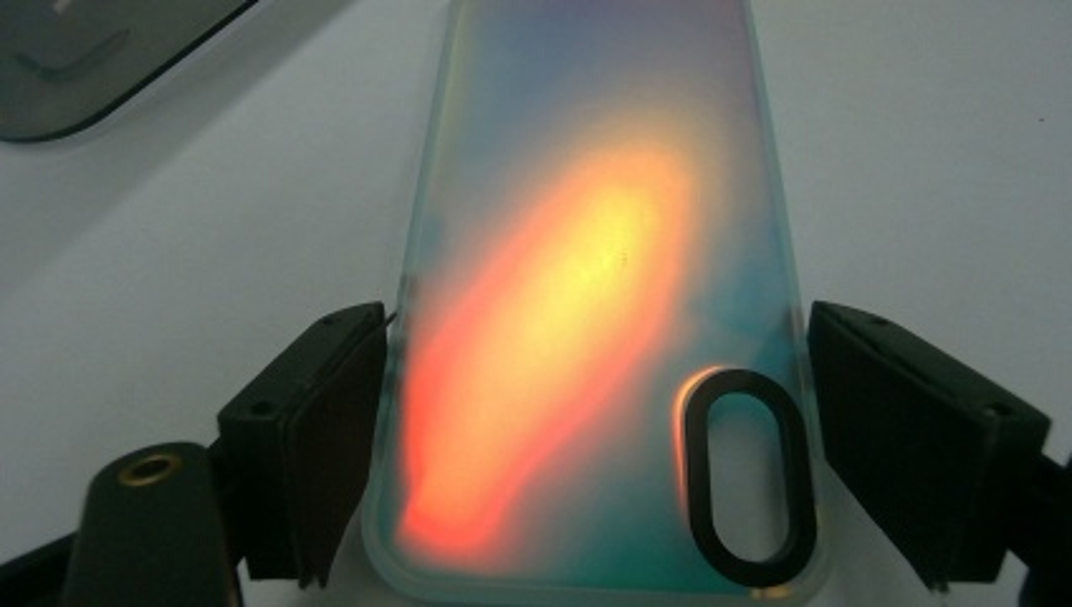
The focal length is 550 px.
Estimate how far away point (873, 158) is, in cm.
12.6
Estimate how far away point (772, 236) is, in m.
0.106
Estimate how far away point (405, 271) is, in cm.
11.4
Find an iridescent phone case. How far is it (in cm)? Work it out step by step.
Position in the image: (597, 332)
Opposite edges: (403, 302), (797, 302)
Span in the image = 797 - 403 = 394 px
Real span ≈ 6.9 cm
Depth = focal length × real span / span in the image = 550 × 6.9 / 394 = 9.6 cm
